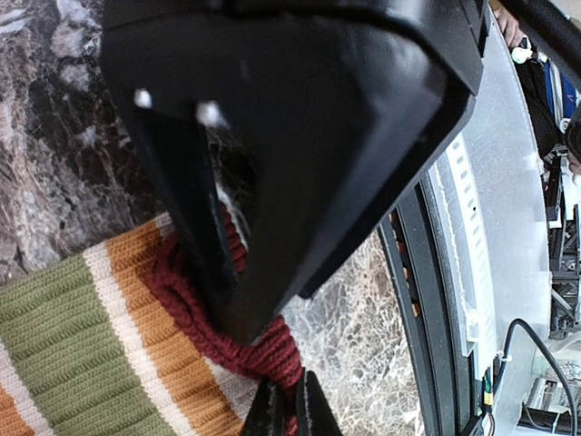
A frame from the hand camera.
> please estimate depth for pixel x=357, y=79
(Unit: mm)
Pixel x=357, y=79 is at a depth of 25 mm.
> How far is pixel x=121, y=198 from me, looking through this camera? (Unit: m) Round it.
From the viewpoint of this photo, pixel x=121, y=198 is 0.08 m away.
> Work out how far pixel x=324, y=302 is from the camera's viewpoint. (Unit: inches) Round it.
The camera sees pixel x=324, y=302 at a depth of 5 in.
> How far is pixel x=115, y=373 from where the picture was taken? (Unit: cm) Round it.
From where the picture was taken, pixel x=115, y=373 is about 7 cm away.
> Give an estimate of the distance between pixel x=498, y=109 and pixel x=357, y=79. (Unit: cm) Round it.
The 3D distance between pixel x=498, y=109 and pixel x=357, y=79 comes to 37 cm.
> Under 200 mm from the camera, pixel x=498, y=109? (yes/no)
No
